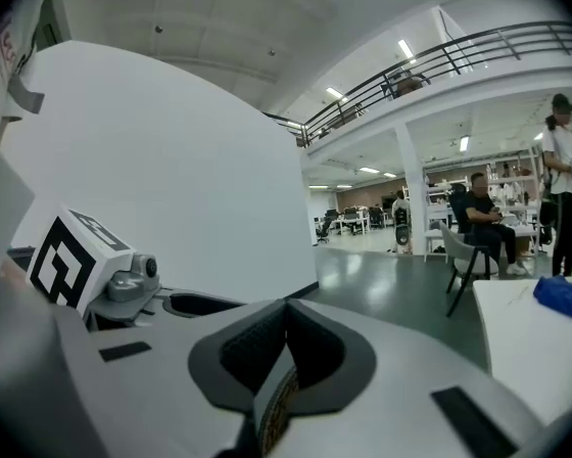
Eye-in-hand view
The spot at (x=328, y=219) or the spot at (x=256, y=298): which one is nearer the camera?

the spot at (x=256, y=298)

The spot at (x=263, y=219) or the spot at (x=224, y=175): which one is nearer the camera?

the spot at (x=224, y=175)

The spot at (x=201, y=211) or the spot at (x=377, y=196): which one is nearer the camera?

the spot at (x=201, y=211)

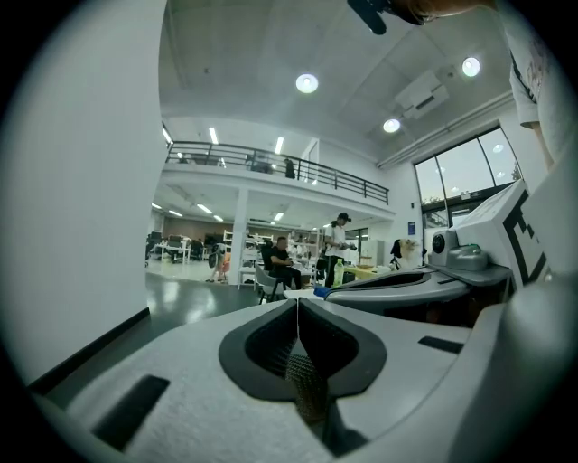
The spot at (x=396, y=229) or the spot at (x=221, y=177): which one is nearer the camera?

the spot at (x=221, y=177)

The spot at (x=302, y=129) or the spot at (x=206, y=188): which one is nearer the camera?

the spot at (x=206, y=188)

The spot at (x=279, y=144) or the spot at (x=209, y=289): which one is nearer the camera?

the spot at (x=209, y=289)

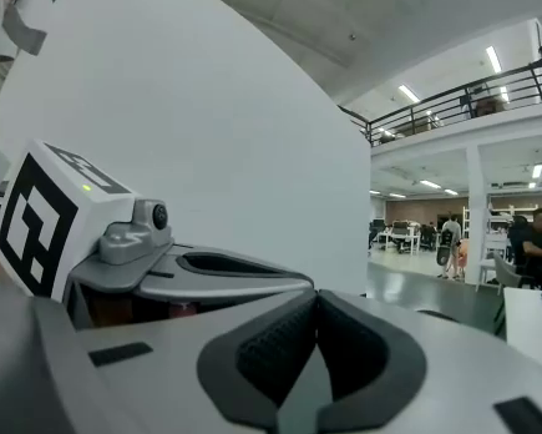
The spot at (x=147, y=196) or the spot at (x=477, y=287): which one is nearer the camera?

the spot at (x=147, y=196)

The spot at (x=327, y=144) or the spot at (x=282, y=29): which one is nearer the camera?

the spot at (x=327, y=144)

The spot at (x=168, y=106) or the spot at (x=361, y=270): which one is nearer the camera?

the spot at (x=168, y=106)

